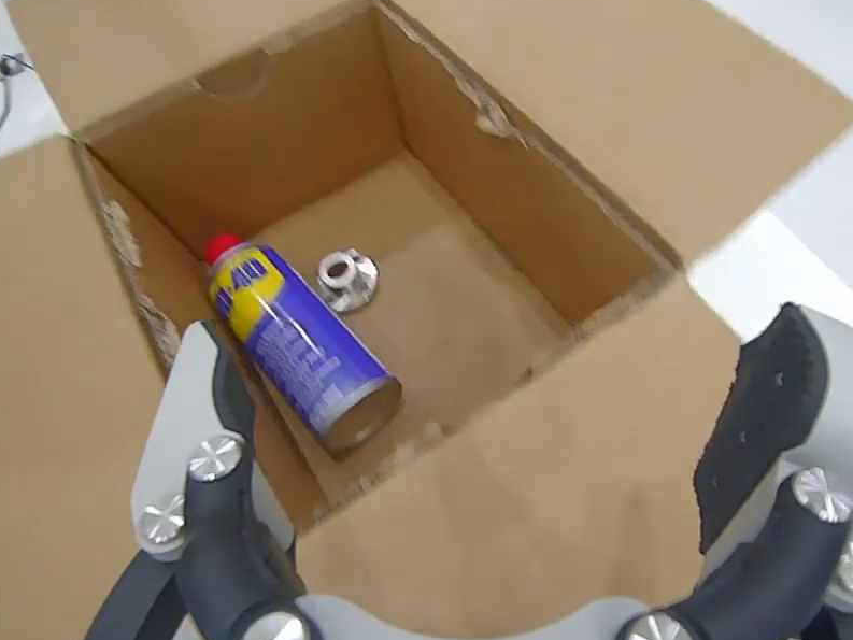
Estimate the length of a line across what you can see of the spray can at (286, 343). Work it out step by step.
Physical size ≈ 6.3 cm
Edge pixels: (258, 369), (327, 306)
Apparent size = √((327 - 258)² + (369 - 306)²) = 93 px
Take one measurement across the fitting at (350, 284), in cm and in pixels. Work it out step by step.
Physical size ≈ 5.3 cm
Edge pixels: (334, 252), (362, 307)
Apparent size = √((362 - 334)² + (307 - 252)²) = 62 px
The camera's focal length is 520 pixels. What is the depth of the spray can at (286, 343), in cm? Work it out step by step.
Depth = focal length × physical size / apparent size = 520 × 6.3 / 93 = 35.2 cm
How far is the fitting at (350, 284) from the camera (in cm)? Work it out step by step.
Depth = focal length × physical size / apparent size = 520 × 5.3 / 62 = 44.5 cm
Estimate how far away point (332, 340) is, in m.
0.342
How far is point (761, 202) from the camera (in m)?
0.243
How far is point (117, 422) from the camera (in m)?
0.224
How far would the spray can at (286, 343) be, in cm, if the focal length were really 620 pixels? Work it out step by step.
Depth = focal length × physical size / apparent size = 620 × 6.3 / 93 = 42.0 cm
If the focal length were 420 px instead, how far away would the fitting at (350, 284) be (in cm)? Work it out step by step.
Depth = focal length × physical size / apparent size = 420 × 5.3 / 62 = 35.9 cm
